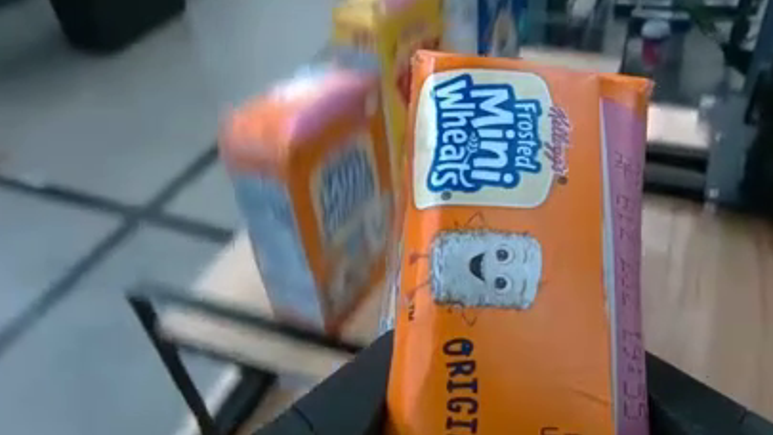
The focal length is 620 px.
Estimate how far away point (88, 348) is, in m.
1.649
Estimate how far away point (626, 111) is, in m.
0.090
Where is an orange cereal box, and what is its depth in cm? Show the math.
Location: (516, 294)
Endpoints: (394, 317), (640, 317)
Apparent size = 640 - 394 = 246 px
True size ≈ 3.2 cm
Depth = focal length × true size / apparent size = 620 × 3.2 / 246 = 8.1 cm
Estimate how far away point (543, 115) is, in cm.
8.6
